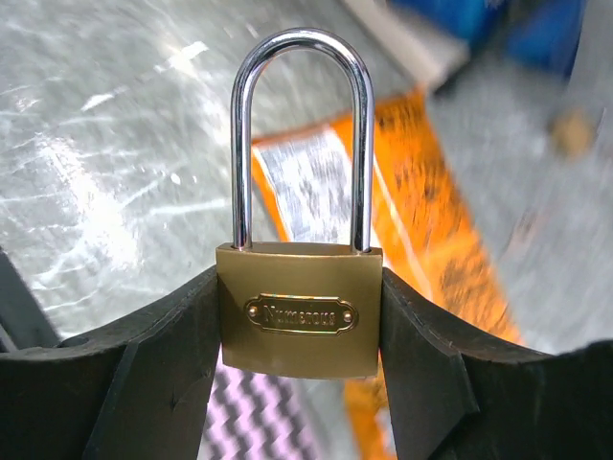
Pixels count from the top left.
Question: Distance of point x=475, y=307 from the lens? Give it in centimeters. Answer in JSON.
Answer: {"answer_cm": 29.9}

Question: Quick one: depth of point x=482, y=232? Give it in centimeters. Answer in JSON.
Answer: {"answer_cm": 33.8}

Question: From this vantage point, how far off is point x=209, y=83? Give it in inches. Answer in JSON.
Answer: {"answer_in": 12.2}

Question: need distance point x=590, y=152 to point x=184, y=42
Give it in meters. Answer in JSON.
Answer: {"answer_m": 0.390}

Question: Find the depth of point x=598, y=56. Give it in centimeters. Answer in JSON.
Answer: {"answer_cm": 37.5}

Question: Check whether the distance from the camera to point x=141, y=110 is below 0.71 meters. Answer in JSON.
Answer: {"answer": true}

